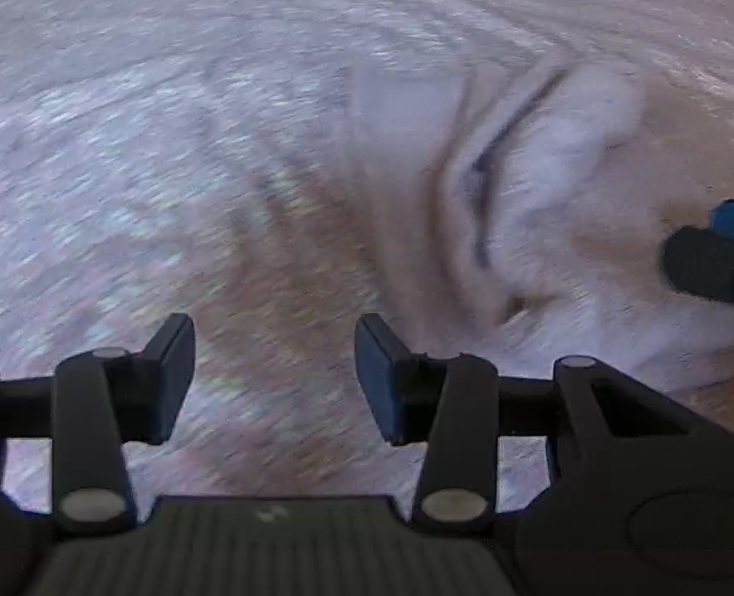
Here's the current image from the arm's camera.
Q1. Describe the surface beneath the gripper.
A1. It is a mottled, pale pinkish-grey surface that looks like wrinkled fabric.

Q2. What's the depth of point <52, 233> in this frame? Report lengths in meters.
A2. 0.244 m.

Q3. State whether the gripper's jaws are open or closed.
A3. open

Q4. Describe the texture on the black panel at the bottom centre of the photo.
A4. parallel ridges

